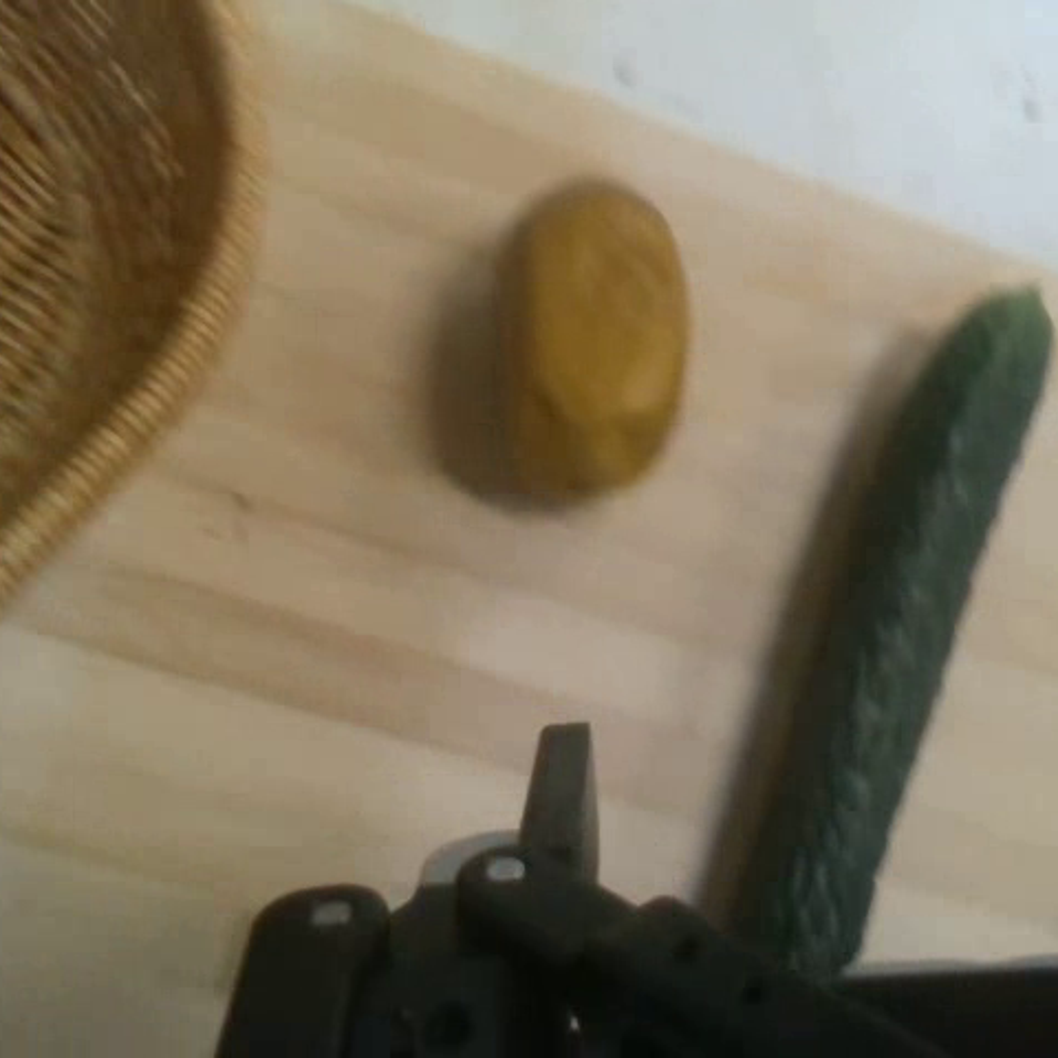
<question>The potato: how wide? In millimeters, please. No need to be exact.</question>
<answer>51 millimetres.</answer>
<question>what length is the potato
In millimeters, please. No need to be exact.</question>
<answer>86 millimetres.</answer>
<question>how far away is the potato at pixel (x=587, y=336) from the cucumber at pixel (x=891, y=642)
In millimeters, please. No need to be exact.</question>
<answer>112 millimetres.</answer>
